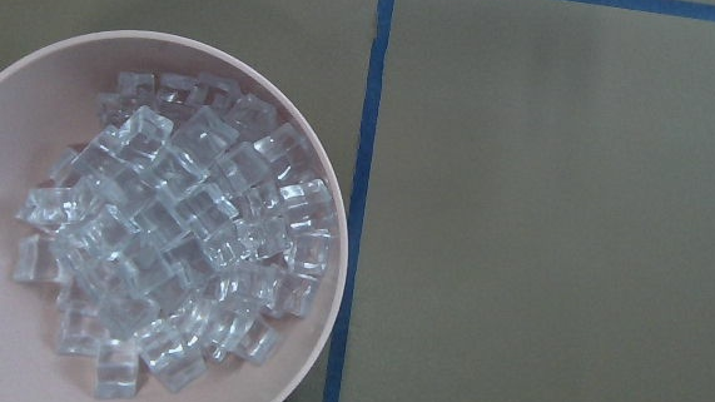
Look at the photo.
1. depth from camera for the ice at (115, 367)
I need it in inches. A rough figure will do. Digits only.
12
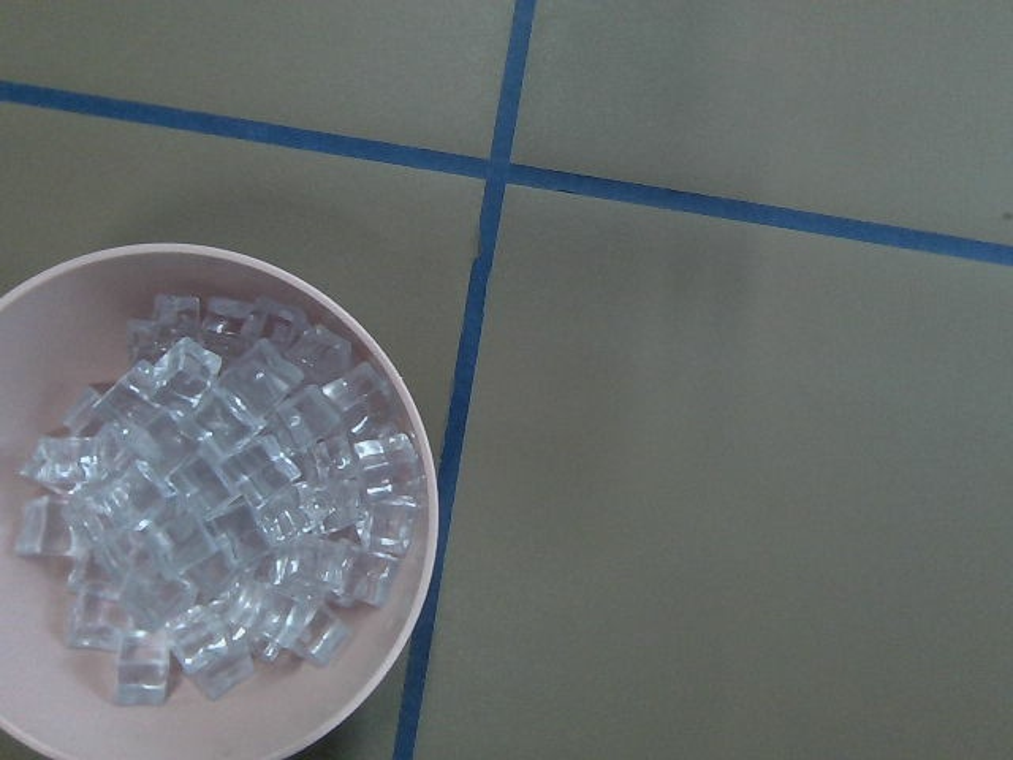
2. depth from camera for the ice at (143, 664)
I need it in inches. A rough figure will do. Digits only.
12
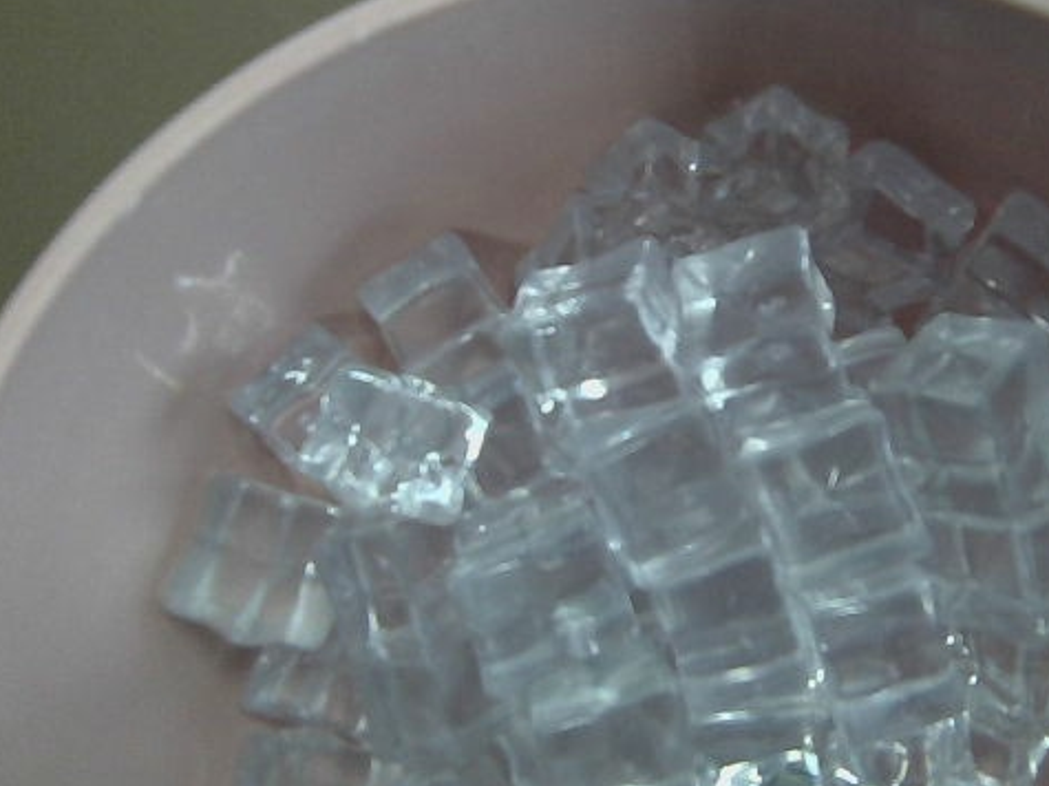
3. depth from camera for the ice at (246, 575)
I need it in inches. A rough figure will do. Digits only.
7
